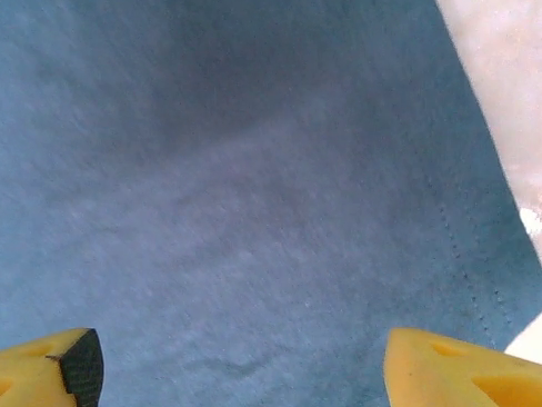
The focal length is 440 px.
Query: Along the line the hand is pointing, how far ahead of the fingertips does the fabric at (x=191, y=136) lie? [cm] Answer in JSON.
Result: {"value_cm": 5.5}
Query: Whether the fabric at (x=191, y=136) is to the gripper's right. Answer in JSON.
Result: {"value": false}
